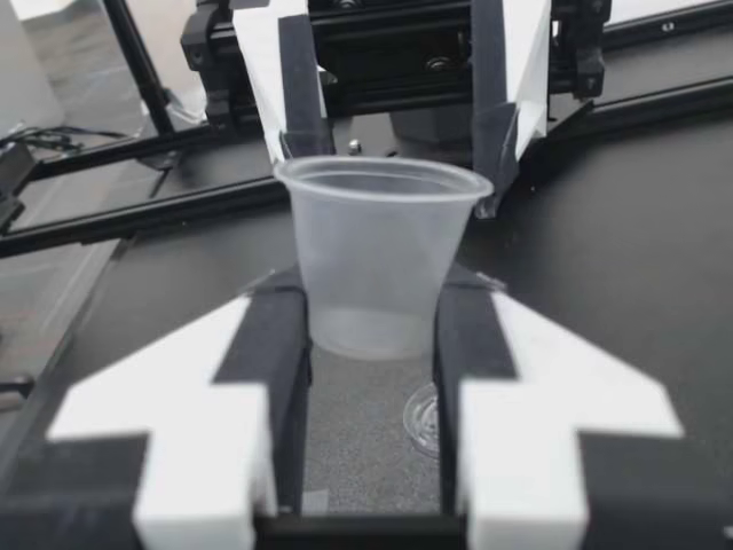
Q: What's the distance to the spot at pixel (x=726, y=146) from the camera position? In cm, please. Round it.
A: 52 centimeters.
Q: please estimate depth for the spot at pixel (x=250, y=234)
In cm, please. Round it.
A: 60 centimeters.
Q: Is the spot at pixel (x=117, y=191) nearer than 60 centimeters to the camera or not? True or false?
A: False.
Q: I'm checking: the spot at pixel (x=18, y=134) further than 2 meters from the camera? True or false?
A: False.
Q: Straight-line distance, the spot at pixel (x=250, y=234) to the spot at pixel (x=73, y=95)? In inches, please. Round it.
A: 150 inches.
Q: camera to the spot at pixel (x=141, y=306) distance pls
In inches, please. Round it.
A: 22 inches.
